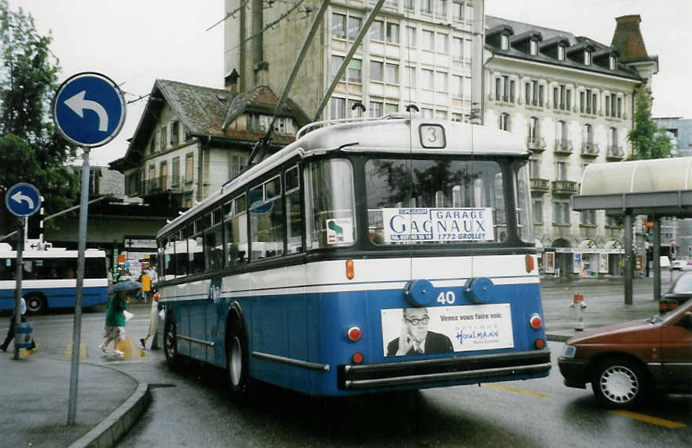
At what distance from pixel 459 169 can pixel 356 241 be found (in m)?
1.25

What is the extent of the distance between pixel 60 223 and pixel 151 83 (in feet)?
6.37

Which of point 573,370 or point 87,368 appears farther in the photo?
point 87,368

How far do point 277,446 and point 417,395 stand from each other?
2878 mm

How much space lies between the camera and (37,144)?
25.4 ft

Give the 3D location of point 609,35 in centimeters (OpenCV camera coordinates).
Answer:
(298, -213, 916)

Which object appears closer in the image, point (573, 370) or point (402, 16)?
point (573, 370)

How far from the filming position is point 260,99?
9969mm

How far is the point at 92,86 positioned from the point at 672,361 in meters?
6.15

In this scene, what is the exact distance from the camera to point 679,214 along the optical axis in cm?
763

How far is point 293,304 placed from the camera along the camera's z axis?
25.0 ft

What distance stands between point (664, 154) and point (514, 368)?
307 centimetres

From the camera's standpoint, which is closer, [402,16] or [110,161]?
[110,161]

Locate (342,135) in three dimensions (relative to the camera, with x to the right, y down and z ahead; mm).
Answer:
(-28, -799, 7303)

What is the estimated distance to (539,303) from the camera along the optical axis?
7727 millimetres

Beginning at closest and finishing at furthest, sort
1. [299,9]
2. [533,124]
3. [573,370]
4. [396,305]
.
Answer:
1. [396,305]
2. [573,370]
3. [299,9]
4. [533,124]

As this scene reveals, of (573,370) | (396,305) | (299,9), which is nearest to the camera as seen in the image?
(396,305)

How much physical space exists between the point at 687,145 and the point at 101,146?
5224mm

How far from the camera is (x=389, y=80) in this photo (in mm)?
10943

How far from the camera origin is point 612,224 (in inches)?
496

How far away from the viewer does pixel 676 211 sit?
7886 millimetres

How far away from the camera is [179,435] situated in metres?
7.98

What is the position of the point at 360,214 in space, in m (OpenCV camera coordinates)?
(0.12, -0.09, 7.20)
